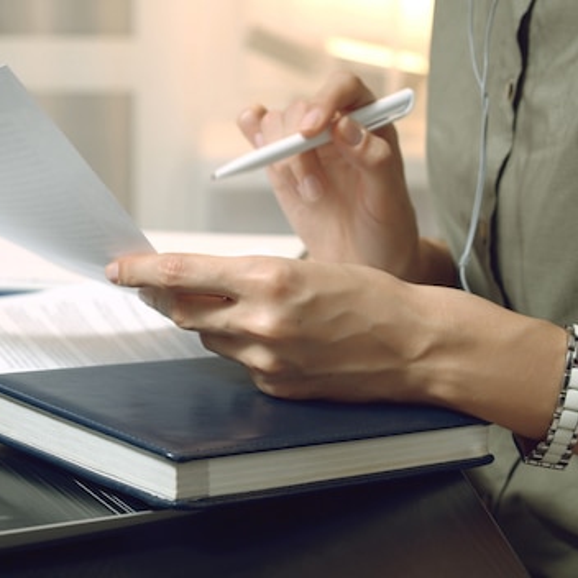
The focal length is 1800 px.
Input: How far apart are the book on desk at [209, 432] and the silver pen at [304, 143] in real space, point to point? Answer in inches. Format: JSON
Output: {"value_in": 13.9}
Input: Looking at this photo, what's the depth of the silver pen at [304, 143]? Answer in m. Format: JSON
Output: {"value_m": 1.115}
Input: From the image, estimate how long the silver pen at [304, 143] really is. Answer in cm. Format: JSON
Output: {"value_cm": 13.5}
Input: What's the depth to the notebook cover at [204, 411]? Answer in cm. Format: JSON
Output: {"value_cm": 84.1}
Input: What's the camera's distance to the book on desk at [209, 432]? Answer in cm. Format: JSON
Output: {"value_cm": 80.3}
